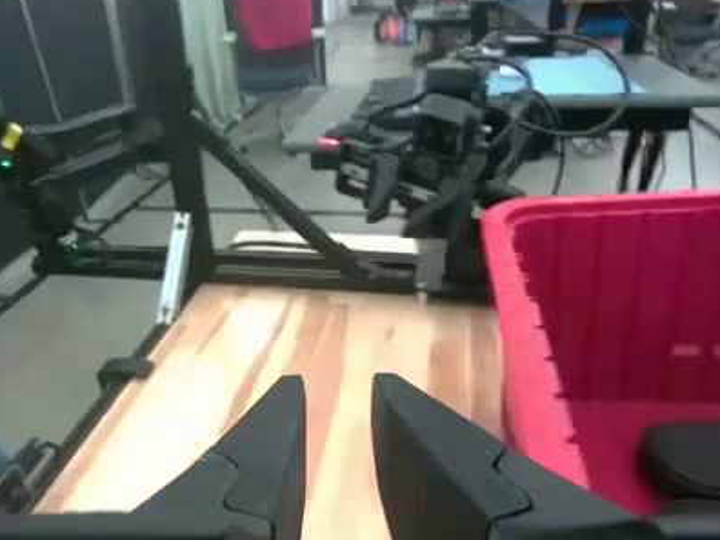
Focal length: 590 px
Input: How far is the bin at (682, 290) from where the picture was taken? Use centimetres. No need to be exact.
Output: 53 cm
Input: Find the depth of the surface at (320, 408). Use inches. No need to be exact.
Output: 23 in
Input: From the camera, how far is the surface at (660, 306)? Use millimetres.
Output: 538 mm
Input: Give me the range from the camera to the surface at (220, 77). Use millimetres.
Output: 4622 mm
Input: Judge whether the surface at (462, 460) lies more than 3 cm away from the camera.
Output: yep
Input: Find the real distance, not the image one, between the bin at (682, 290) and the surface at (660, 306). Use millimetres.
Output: 21 mm
